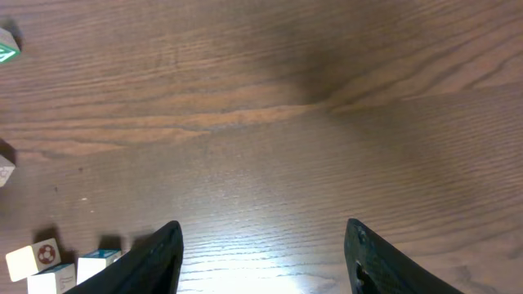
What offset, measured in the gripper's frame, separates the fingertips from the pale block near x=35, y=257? 23.8 cm left / 15.2 cm down / 13.0 cm forward
